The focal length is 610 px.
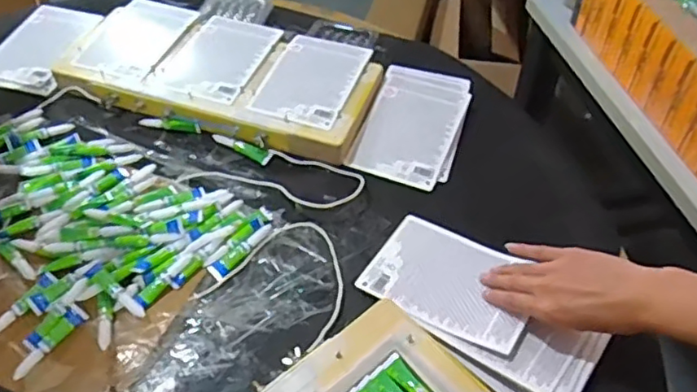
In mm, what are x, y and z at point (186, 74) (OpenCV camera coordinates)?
(-215, -162, 806)

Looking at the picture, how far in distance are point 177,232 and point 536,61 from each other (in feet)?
2.20

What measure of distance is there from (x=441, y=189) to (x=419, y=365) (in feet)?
0.81

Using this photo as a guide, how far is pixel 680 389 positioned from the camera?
4.034 feet

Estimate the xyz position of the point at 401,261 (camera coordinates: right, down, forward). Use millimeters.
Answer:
(56, 70, 653)

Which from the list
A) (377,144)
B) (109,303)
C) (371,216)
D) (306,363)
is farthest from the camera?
(377,144)

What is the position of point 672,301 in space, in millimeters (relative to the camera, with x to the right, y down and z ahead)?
(251, 82, 481)

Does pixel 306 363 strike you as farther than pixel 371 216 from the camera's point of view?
No

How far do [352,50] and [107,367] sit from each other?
0.51 m

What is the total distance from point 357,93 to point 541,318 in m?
0.37

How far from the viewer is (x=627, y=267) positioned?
519 mm

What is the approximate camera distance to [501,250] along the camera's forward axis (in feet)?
2.08

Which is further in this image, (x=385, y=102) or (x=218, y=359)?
(x=385, y=102)

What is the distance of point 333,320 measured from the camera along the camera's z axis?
0.62 metres

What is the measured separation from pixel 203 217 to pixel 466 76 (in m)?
0.41

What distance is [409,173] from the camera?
2.442 feet

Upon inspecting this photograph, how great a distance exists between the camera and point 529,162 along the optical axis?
0.77 m

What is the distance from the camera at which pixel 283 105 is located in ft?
2.52

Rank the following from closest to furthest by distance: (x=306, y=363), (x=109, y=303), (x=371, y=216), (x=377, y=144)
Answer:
(x=306, y=363)
(x=109, y=303)
(x=371, y=216)
(x=377, y=144)

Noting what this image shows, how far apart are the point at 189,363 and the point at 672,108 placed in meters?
0.63

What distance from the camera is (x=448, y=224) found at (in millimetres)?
683

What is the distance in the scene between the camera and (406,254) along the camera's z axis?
2.160 feet

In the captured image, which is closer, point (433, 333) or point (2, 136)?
point (433, 333)
